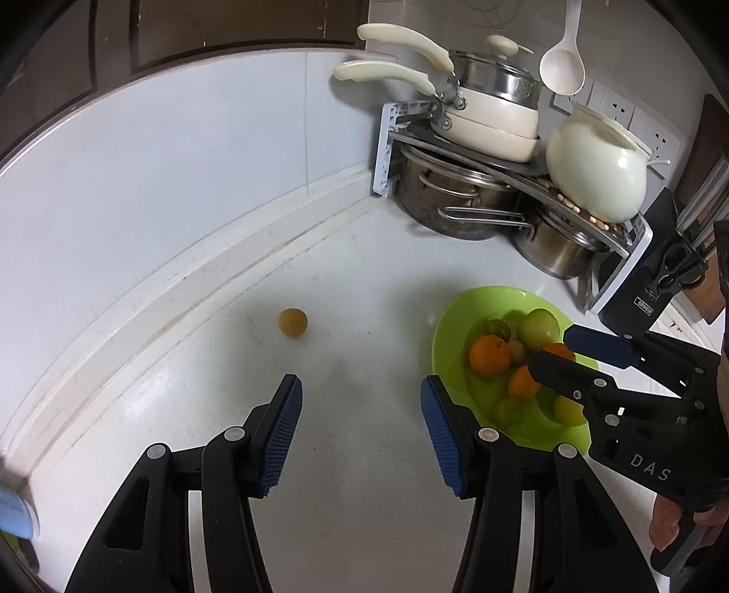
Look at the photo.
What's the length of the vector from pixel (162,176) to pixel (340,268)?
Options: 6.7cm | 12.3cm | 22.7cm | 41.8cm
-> 22.7cm
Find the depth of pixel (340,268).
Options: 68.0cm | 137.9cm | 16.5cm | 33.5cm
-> 33.5cm
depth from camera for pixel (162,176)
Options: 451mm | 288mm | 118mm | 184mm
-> 184mm
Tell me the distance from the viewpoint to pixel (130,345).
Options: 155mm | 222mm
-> 222mm
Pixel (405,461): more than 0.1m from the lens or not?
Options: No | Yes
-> Yes
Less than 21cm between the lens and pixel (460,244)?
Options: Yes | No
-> No
